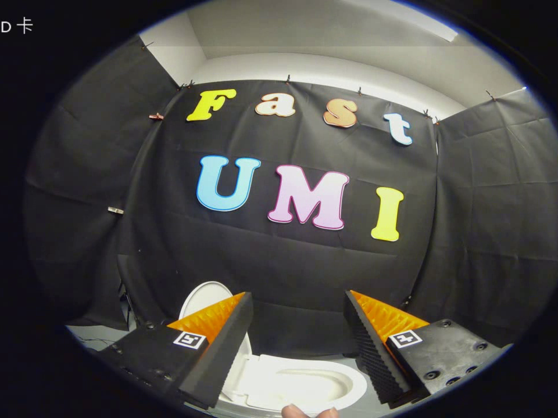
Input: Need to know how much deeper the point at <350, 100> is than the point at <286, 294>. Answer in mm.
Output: 181 mm
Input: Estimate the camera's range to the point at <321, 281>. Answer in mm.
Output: 808 mm
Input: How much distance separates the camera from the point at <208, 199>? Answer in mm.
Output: 900 mm
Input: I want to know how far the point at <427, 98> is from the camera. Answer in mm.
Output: 976 mm
